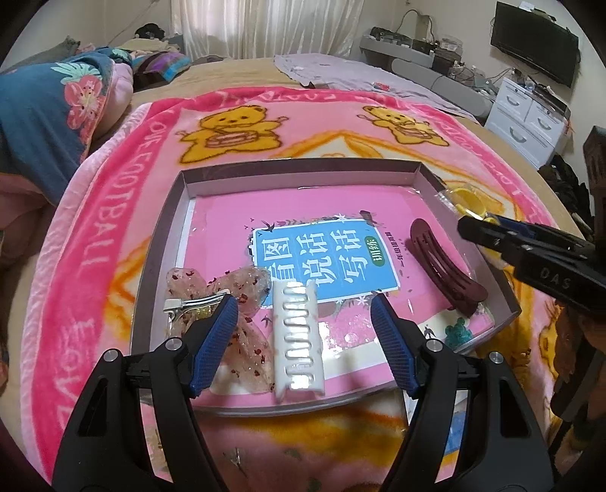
depth of the spot at x=428, y=182
A rough figure will do.
Answer: ~263 millimetres
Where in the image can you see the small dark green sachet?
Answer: not in the image
Does this frame include the dark red hair clip?
Answer: yep
Checking: how far is the spot at x=449, y=76 from the pink teddy-bear blanket at pixel x=125, y=235? A rough figure will do.
Answer: ~2406 millimetres
Give a pixel on a shallow grey box, and its distance along the optical axis in mm.
Answer: x=299, y=178, 262 millimetres
